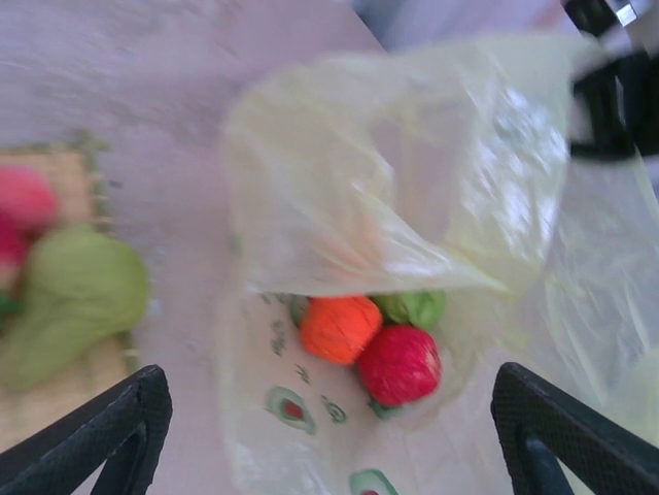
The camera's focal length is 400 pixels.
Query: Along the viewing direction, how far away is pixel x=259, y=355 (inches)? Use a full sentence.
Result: From the viewpoint of this photo, pixel x=259, y=355 is 12.1 in away.
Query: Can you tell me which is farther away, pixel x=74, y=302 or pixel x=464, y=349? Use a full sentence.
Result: Depth comparison of pixel x=74, y=302 and pixel x=464, y=349: the farther is pixel x=464, y=349.
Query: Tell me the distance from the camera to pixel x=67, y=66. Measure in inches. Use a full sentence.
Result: Pixel x=67, y=66 has a depth from the camera of 13.7 in.
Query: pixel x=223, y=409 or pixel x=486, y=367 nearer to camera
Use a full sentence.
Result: Checking pixel x=223, y=409 against pixel x=486, y=367, the one with less depth is pixel x=223, y=409.
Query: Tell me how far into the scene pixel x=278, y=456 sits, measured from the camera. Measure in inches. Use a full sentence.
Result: By my estimate, pixel x=278, y=456 is 10.8 in from the camera.
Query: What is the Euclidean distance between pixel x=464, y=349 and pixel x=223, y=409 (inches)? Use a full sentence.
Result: The segment joining pixel x=464, y=349 and pixel x=223, y=409 has a length of 10.1 in.
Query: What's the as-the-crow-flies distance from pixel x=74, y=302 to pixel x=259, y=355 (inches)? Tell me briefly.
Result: Straight-line distance, pixel x=74, y=302 to pixel x=259, y=355: 5.6 in.
